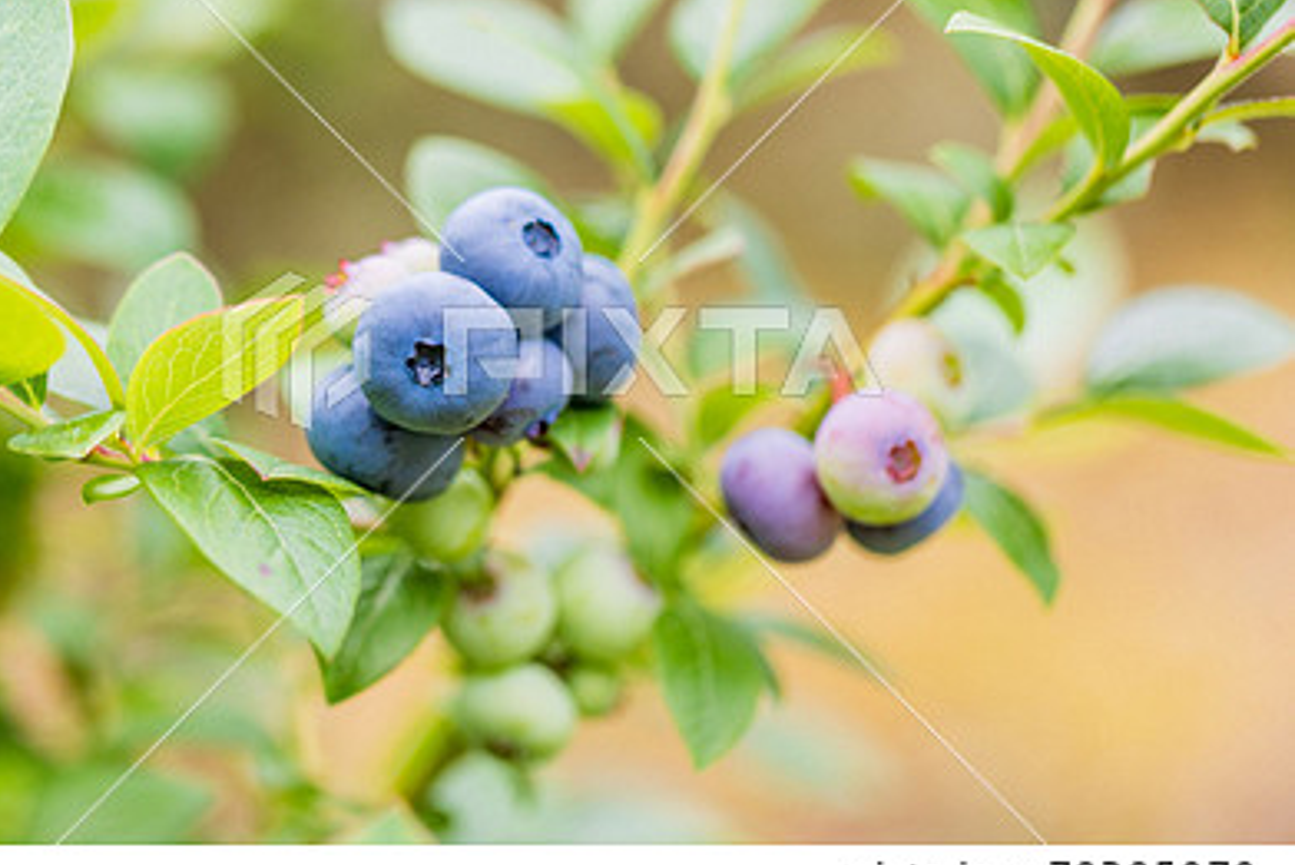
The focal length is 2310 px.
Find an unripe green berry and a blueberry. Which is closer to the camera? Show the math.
Unripe green berry: pixel (518, 710), depth: about 25.2 cm
Blueberry: pixel (435, 352), depth: about 20.7 cm
Compare the depths: 20.7 < 25.2
Answer: blueberry
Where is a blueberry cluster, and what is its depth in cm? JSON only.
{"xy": [468, 343], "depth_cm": 20.5}
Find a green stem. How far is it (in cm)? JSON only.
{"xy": [700, 114], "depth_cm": 27.7}
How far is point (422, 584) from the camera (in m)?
0.240
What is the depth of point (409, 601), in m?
0.238
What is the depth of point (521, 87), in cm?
28.6
